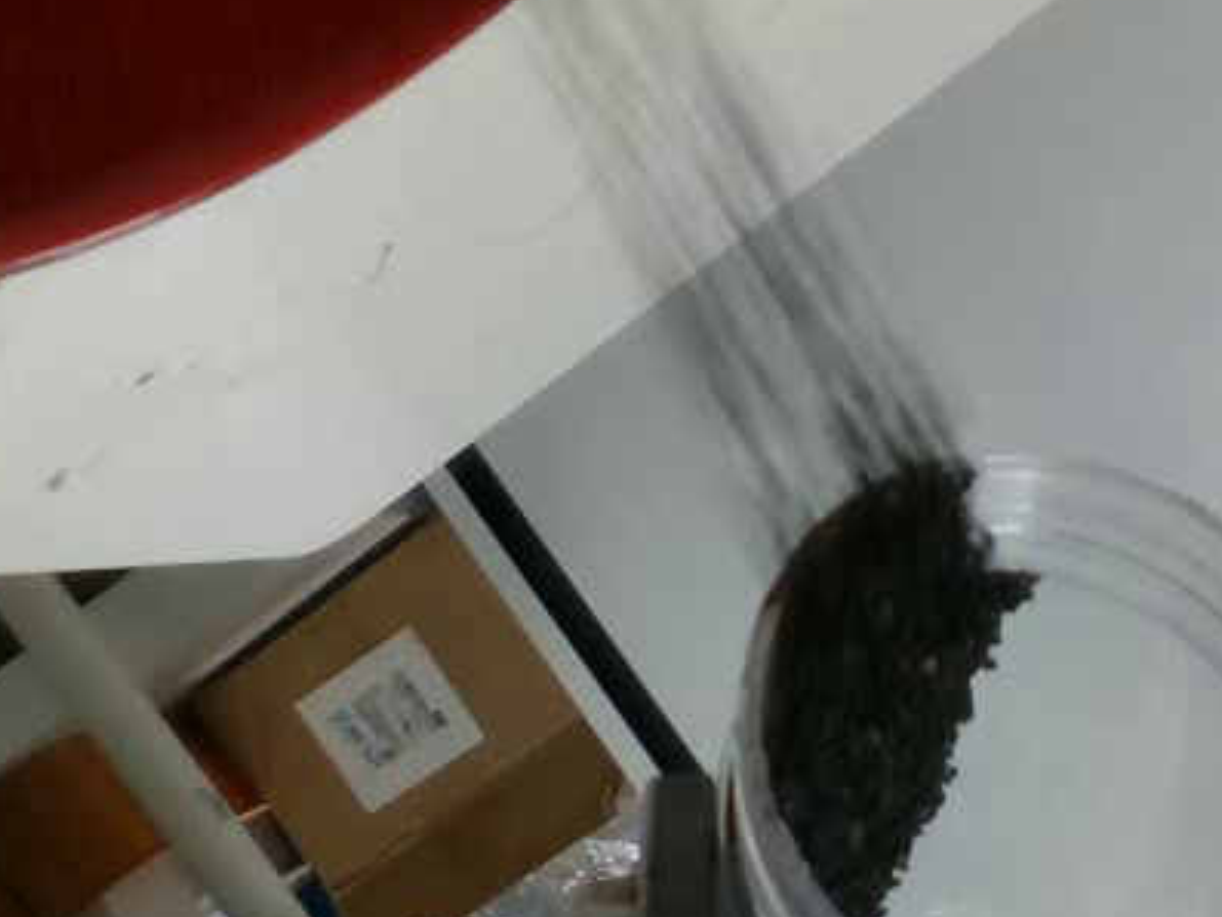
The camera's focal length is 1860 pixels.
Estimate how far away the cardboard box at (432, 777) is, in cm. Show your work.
True span ≈ 23.4 cm
Endpoints: (317, 611), (507, 884)
Span in the image = sqrt((507 - 317)^2 + (884 - 611)^2) = 333 px
Depth = focal length * true span / span in the image = 1860 * 23.4 / 333 = 130.7 cm
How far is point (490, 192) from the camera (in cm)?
49.3
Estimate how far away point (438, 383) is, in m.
0.634
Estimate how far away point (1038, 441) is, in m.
1.012
